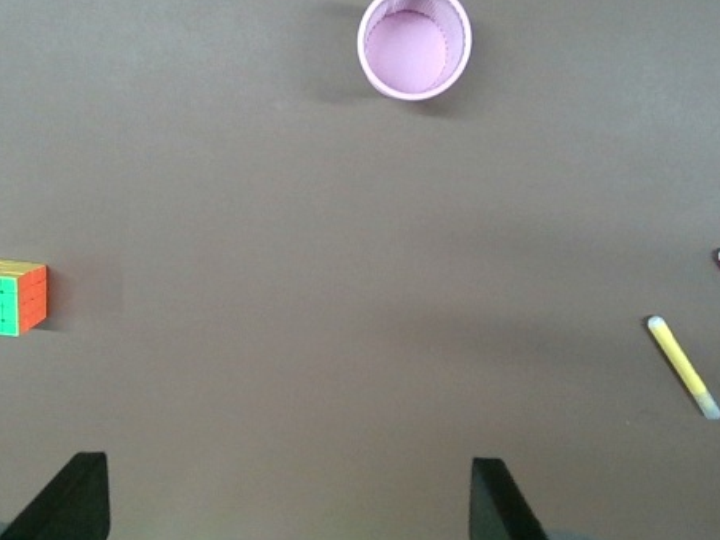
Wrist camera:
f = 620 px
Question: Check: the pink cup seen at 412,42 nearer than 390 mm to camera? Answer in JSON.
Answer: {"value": false}

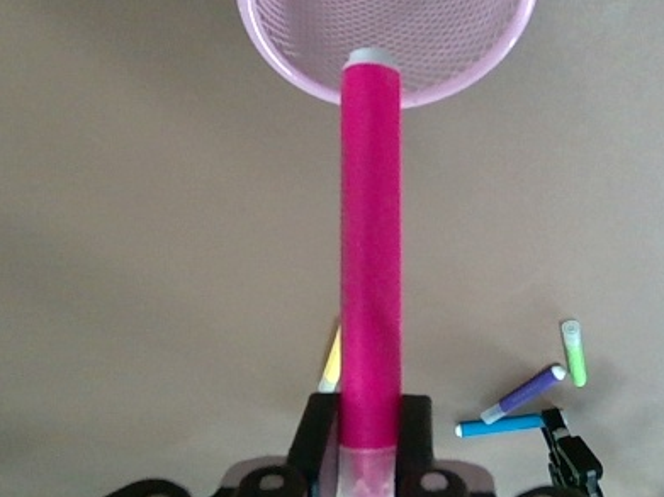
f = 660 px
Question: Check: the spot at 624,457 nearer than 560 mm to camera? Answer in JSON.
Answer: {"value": false}

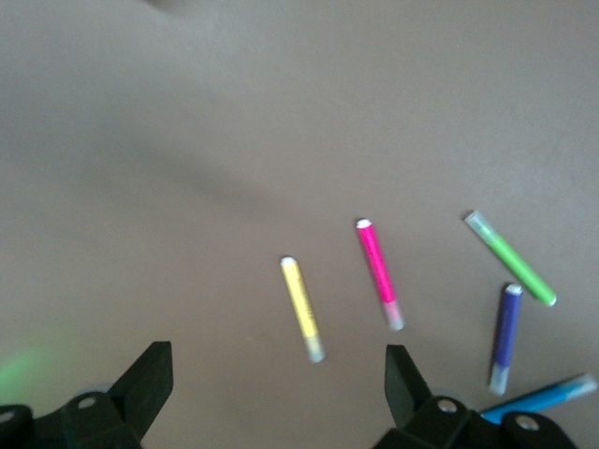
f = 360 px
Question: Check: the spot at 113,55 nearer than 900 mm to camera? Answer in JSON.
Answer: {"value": true}

